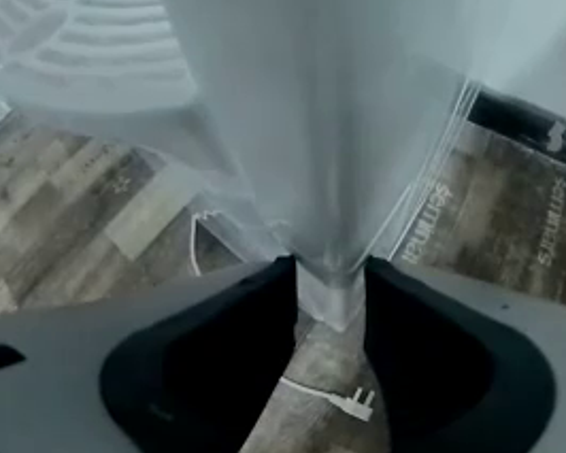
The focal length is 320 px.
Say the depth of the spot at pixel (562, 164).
0.449 meters
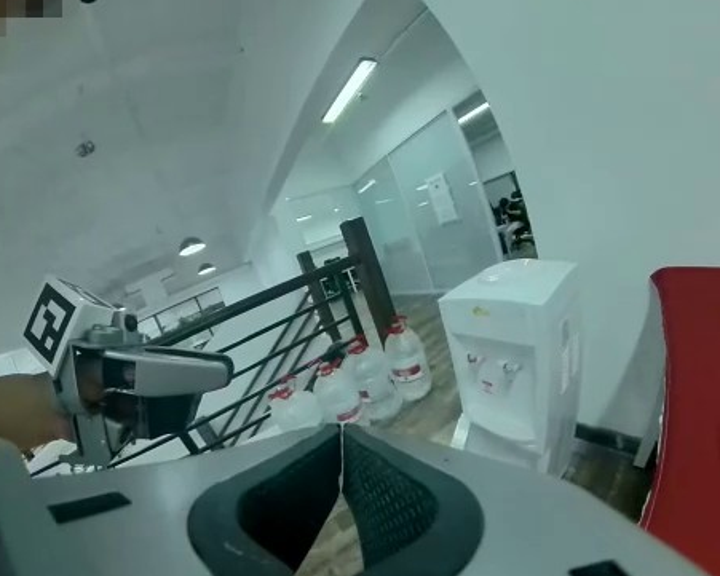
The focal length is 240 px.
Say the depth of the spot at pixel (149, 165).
2.541 meters
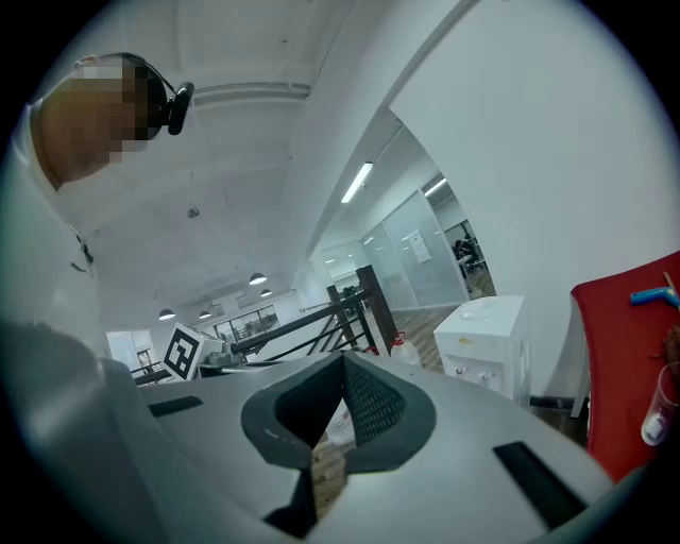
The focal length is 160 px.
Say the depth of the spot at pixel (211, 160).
1.673 meters
